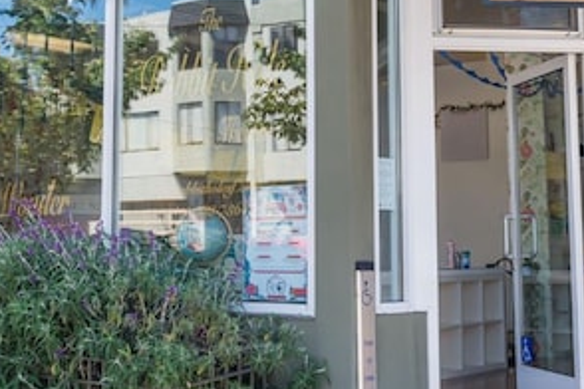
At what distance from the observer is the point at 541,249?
697cm

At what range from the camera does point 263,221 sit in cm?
627

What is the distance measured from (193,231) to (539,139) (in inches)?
97.8

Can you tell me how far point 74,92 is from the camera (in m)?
7.58

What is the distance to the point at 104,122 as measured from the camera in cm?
722

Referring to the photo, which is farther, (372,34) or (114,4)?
(114,4)

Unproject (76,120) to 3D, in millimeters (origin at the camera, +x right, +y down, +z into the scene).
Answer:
(-1656, -572, 7545)

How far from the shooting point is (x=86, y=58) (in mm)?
7449

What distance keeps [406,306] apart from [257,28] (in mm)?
2018

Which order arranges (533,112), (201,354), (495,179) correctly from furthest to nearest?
(495,179) → (533,112) → (201,354)

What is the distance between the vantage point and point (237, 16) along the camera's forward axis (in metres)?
6.51

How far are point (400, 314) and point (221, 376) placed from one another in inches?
45.7

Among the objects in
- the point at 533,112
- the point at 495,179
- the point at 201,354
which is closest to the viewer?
the point at 201,354

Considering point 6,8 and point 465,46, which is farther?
point 6,8

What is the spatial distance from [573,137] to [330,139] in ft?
5.65

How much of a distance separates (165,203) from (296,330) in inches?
59.4

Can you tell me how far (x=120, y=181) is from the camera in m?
7.08

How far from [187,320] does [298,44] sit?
185 centimetres

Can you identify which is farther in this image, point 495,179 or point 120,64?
point 495,179

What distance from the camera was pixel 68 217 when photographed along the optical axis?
738 centimetres

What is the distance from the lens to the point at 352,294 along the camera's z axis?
567 cm

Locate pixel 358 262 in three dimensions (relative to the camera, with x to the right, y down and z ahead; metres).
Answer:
(0.38, 0.39, 5.69)

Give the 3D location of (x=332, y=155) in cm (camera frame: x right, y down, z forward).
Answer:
(24, -23, 579)
